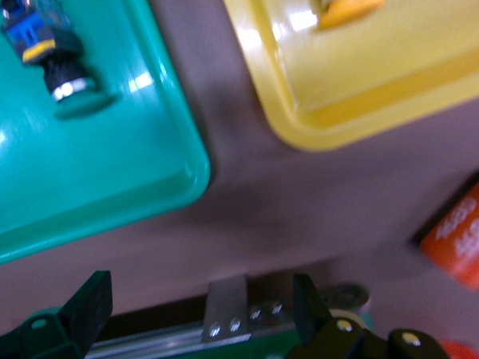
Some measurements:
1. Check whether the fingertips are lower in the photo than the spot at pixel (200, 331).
no
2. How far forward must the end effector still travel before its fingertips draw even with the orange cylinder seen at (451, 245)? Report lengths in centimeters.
5.7
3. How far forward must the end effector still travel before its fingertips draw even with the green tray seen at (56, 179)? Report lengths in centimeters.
9.4
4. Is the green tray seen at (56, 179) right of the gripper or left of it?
left
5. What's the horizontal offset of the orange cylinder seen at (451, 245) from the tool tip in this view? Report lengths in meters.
right: 0.175
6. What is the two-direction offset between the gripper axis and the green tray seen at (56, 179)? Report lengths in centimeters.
left: 12.7 and up: 4.0
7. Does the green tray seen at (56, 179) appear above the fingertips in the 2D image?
yes
